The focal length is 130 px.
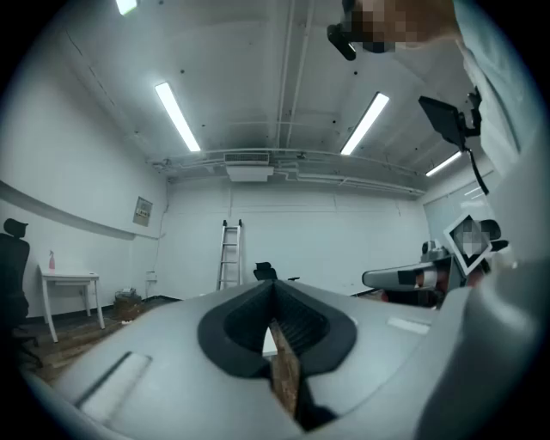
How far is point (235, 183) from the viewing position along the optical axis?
2.883m

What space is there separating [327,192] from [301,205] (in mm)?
801

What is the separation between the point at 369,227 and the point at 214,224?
360.2 centimetres

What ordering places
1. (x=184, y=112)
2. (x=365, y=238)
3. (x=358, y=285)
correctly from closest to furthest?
1. (x=184, y=112)
2. (x=358, y=285)
3. (x=365, y=238)

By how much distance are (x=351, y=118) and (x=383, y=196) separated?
245.9cm

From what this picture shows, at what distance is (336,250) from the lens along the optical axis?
101.57 inches

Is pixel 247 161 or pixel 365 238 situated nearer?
pixel 247 161

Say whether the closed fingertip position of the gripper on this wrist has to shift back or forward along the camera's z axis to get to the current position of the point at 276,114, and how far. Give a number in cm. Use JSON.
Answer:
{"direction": "forward", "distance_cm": 167.9}

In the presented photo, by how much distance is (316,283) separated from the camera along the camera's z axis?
2389 millimetres

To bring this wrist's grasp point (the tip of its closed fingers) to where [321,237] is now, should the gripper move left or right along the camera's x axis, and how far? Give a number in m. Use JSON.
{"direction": "right", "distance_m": 1.034}

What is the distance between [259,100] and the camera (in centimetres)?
153.5

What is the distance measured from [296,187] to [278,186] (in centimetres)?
42.2

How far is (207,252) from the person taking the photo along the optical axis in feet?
7.959

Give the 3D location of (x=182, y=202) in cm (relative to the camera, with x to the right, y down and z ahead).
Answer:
(-212.1, -38.0, 268.0)

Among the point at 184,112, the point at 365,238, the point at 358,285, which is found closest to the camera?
the point at 184,112

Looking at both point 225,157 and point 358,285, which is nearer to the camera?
point 225,157

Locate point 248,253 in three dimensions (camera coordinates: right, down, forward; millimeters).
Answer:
(-476, 701, 2484)

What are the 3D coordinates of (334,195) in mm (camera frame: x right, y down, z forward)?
(1504, -562, 2953)

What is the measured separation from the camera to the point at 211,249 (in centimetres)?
244.8

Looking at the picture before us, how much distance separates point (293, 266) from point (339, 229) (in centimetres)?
130.8

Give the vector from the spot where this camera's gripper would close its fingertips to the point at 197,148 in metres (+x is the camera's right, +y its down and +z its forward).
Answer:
(-1.164, -1.130, 1.566)

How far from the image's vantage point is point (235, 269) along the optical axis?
2381 millimetres

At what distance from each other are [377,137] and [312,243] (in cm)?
292.3

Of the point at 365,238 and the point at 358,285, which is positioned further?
the point at 365,238

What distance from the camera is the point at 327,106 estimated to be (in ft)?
5.574

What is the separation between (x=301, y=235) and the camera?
2642mm

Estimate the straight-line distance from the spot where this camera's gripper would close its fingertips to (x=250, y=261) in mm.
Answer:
2507
